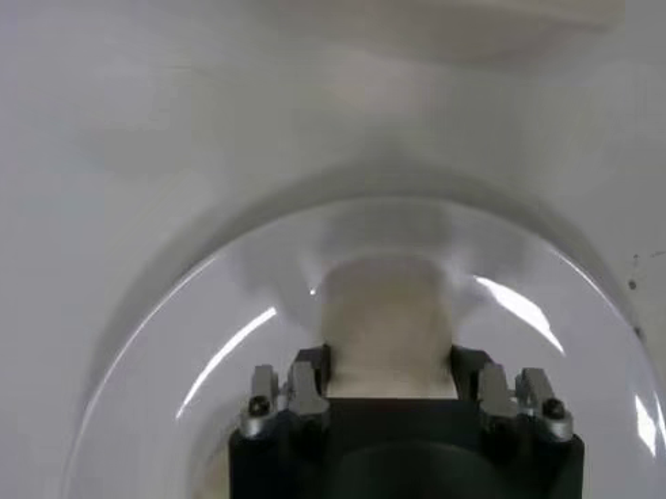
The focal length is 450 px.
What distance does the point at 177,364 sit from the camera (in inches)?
9.15

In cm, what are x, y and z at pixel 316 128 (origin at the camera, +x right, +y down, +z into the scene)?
(-0.8, -6.5, 24.1)

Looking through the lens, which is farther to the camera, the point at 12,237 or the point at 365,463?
the point at 12,237

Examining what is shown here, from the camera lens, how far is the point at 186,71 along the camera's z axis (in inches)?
9.38

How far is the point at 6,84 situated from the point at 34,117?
0.020 metres

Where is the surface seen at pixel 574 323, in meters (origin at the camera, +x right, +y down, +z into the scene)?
(0.138, 0.042, 0.242)

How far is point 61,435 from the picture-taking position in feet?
0.784

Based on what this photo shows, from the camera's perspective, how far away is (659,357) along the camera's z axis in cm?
25.4

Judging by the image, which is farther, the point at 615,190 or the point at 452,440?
the point at 615,190

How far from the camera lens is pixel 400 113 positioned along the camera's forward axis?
9.55 inches

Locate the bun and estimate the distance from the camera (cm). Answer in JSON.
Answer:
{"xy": [388, 319], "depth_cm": 25.1}

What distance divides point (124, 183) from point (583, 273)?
253mm

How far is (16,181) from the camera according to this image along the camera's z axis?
0.236 m

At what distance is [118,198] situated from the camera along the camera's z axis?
238 mm

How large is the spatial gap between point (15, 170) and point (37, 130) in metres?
0.023

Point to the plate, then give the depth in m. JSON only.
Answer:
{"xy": [174, 366], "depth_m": 0.232}

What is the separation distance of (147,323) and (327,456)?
0.426 ft

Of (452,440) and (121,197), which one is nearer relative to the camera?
(452,440)

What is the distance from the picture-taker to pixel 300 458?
0.135 metres
